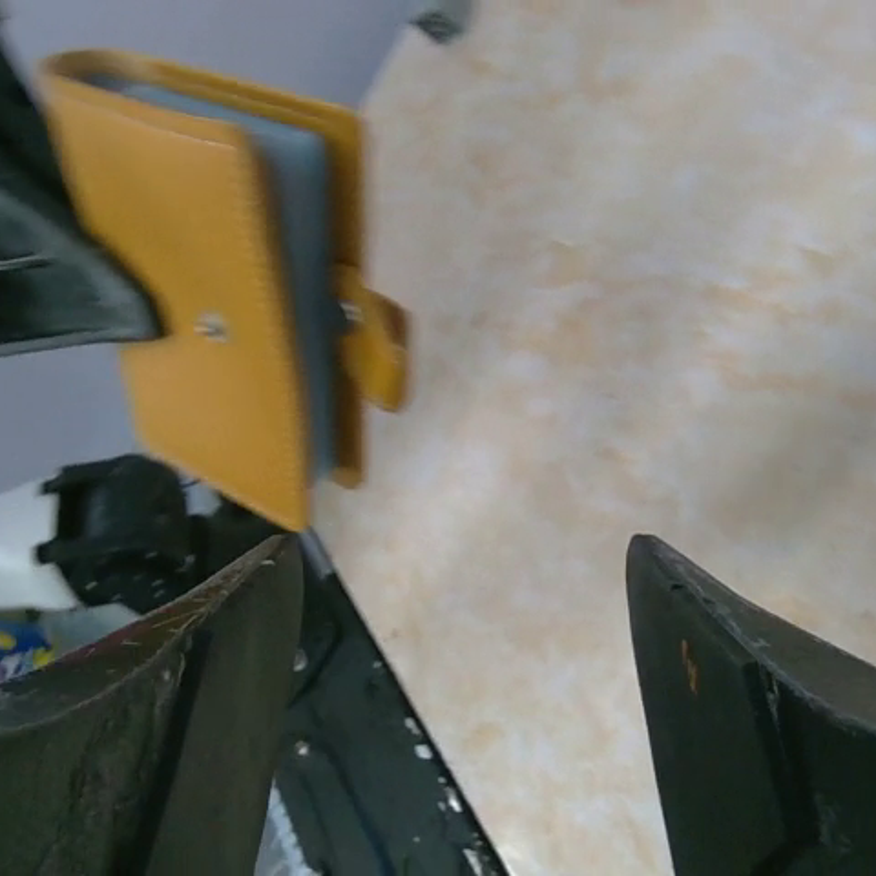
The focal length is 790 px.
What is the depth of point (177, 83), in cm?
17.2
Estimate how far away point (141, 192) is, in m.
0.173
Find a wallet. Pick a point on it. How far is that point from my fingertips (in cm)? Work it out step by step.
Where the fingertips would meet: at (464, 552), depth ≈ 14.9 cm
Wallet: at (208, 159), depth ≈ 15.8 cm
Forward = object depth - fingertip depth = 15.8 - 14.9 = 0.9 cm
Right of the fingertips ≈ -5.2 cm
Down from the fingertips ≈ -7.8 cm
Distance = √(forward² + right² + down²) = √(0.9² + (-5.2)² + (-7.8)²) = 9.4 cm
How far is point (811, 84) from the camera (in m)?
0.364
